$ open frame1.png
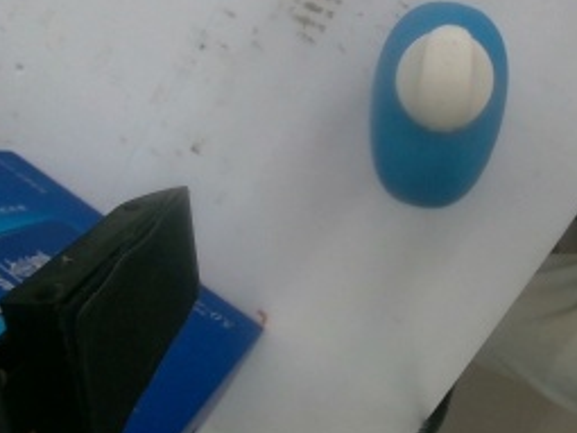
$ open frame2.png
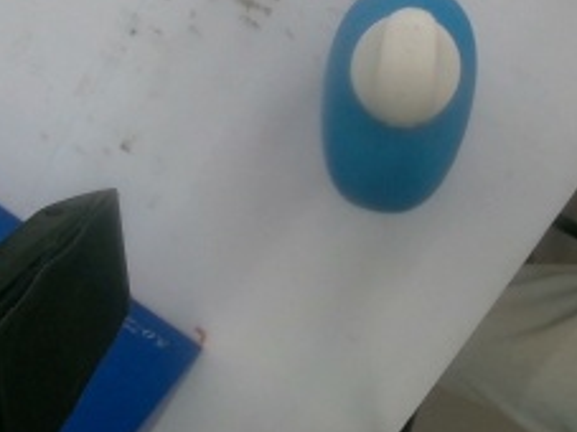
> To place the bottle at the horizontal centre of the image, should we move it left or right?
Left.
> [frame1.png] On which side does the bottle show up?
Right.
